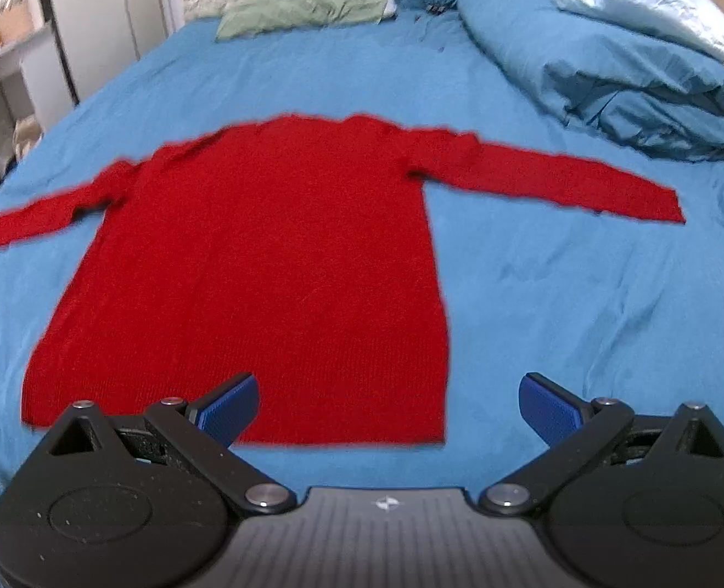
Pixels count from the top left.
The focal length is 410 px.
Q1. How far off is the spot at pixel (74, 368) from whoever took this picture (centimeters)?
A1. 34.8 centimeters

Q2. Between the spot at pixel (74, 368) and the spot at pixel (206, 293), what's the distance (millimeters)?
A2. 173 millimeters

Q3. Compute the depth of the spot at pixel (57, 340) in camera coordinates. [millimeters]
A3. 373 millimeters

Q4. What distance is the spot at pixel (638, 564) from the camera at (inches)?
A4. 1.4 inches

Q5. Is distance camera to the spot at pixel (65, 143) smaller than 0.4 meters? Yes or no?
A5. no

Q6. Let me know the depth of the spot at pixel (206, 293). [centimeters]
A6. 41.2 centimeters

